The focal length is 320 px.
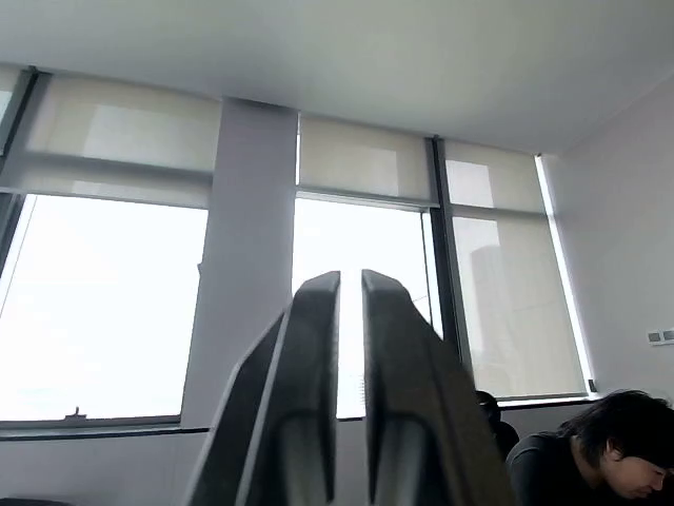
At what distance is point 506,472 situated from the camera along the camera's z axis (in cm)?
5.2

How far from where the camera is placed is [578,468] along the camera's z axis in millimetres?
869

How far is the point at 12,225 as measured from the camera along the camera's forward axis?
1.54m

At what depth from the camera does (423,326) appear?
6.7 cm

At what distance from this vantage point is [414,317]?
0.07 meters

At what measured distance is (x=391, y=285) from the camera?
78 mm
